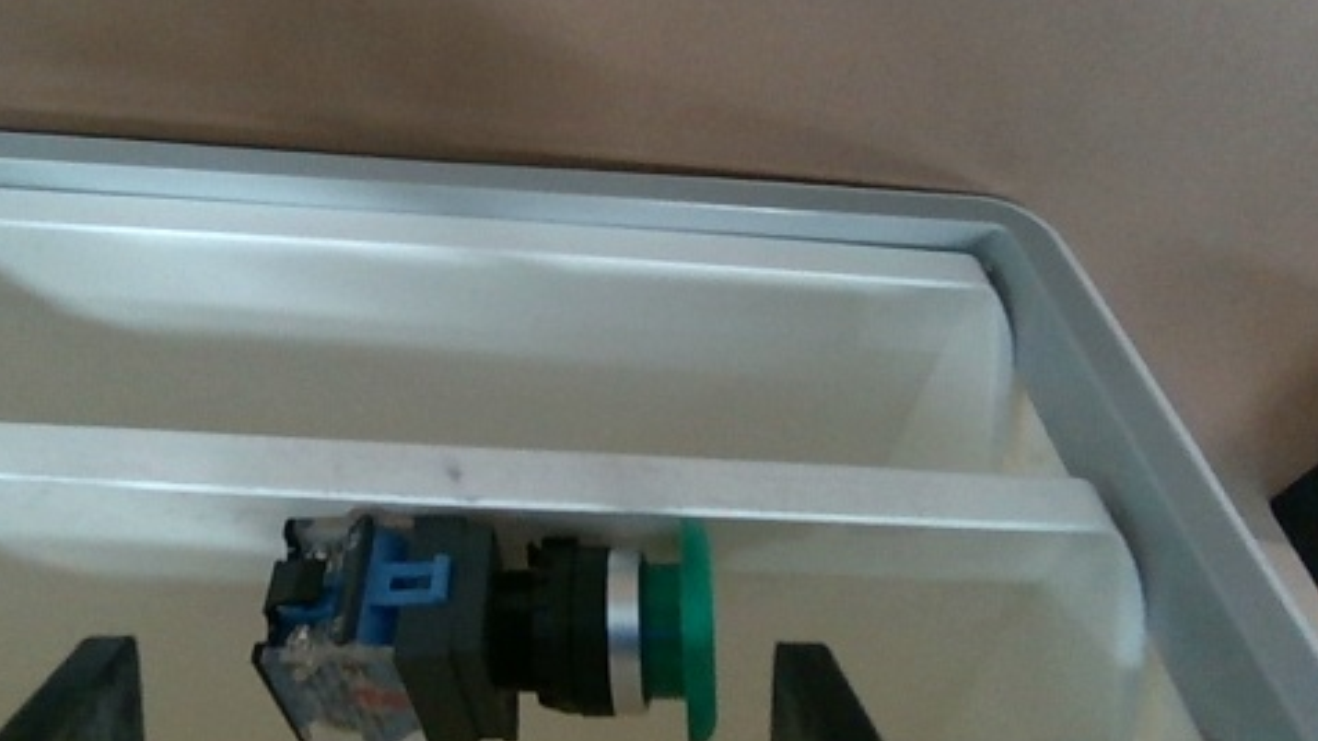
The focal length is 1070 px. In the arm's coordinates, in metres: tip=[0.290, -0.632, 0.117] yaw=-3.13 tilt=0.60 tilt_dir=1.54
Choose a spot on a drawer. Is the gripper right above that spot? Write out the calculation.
Drawer: pixel (462, 313)
Where the gripper would land: (468, 559)
Gap right in the image ≈ -0.006 m
Gap up in the image ≈ -0.008 m, ignoring height (the point only appears above the landing spot because of the viewpoint)
Image right, in the arm's axes = (cos(yaw), sin(yaw)) = (cos(-3.13), sin(-3.13)) = (-1.000, -0.012)
Image up, in the arm's axes = (-sin(yaw), cos(yaw)) = (0.012, -1.000)
Move = gap right · image right + gap up · image up = -0.006 · (-1.000, -0.012) + (-0.008) · (0.012, -1.000) = (0.006, 0.008) m
Target = tip + move = (0.290, -0.632) + (0.006, 0.008) = (0.296, -0.624) m
Distance to move = √(0.006² + 0.008²) = 0.010 m
Lined up (within 0.02 m)? 0.010 < 0.02, so yes
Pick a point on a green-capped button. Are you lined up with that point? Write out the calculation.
Green-capped button: pixel (490, 631)
Where the gripper would land: (468, 559)
Gap right in the image ≈ 0.004 m
Gap up in the image ≈ -0.010 m
Image right, in the arm's axes = (cos(yaw), sin(yaw)) = (cos(-3.13), sin(-3.13)) = (-1.000, -0.012)
Image up, in the arm's axes = (-sin(yaw), cos(yaw)) = (0.012, -1.000)
Move = gap right · image right + gap up · image up = 0.004 · (-1.000, -0.012) + (-0.010) · (0.012, -1.000) = (-0.004, 0.010) m
Target = tip + move = (0.290, -0.632) + (-0.004, 0.010) = (0.286, -0.622) m
Distance to move = √((-0.004)² + 0.010²) = 0.011 m
Lined up (within 0.02 m)? 0.011 < 0.02, so yes
